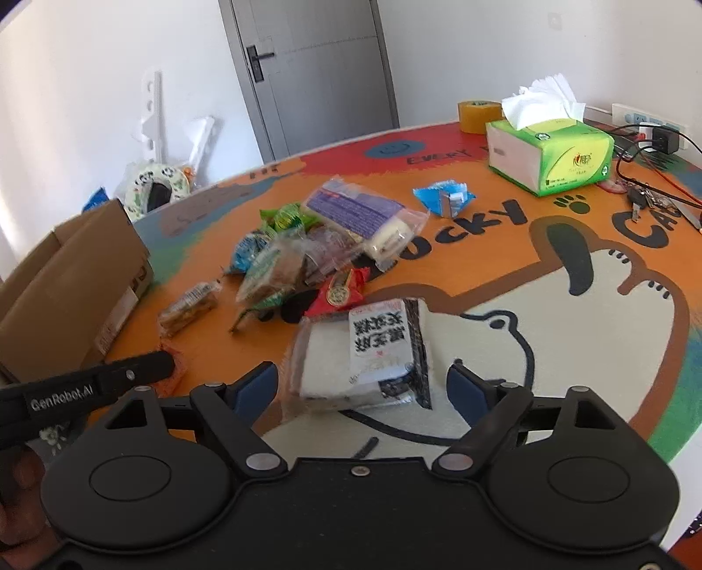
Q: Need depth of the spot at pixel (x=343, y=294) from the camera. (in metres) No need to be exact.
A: 0.19
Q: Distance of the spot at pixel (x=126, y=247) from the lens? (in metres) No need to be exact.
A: 0.25
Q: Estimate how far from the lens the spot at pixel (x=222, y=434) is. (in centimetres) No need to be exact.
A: 6
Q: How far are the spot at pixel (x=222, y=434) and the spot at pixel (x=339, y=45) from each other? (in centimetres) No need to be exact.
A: 199
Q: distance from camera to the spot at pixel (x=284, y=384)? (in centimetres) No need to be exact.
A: 18
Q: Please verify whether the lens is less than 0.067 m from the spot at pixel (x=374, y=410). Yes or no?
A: No.
